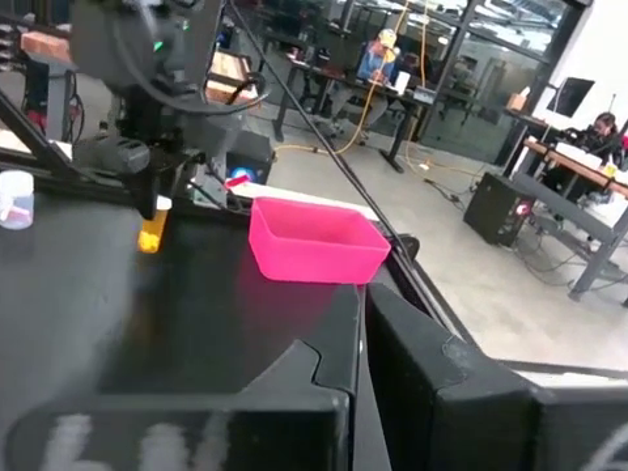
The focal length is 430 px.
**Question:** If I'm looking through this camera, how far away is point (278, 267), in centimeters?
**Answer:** 55.9 centimeters

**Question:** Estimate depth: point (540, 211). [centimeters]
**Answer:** 354.1 centimeters

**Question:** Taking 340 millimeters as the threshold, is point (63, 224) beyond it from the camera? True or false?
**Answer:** true

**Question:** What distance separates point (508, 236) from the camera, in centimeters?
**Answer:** 335.9 centimeters

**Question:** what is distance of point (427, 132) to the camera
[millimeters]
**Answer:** 5014 millimeters

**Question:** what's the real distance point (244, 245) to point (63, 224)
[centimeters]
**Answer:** 23.0 centimeters

